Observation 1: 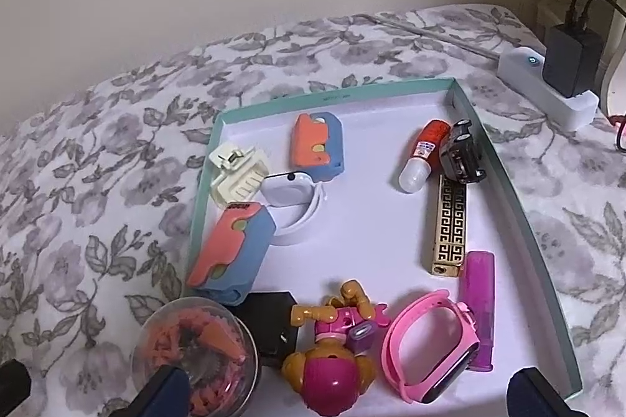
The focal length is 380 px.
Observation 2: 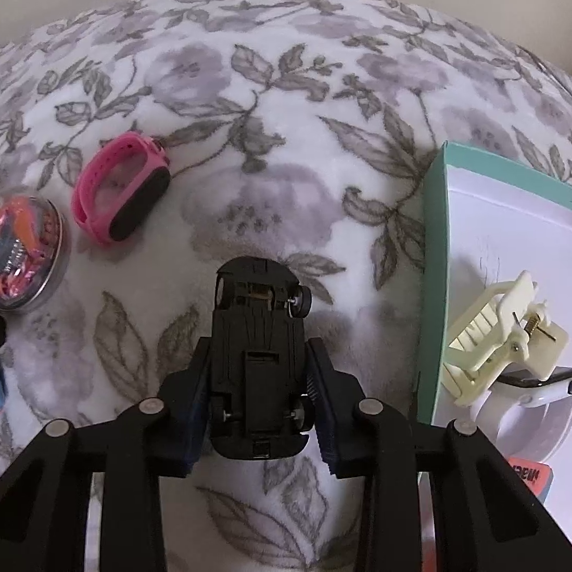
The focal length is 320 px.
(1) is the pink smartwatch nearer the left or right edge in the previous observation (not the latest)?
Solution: right
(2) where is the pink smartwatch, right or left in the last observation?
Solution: left
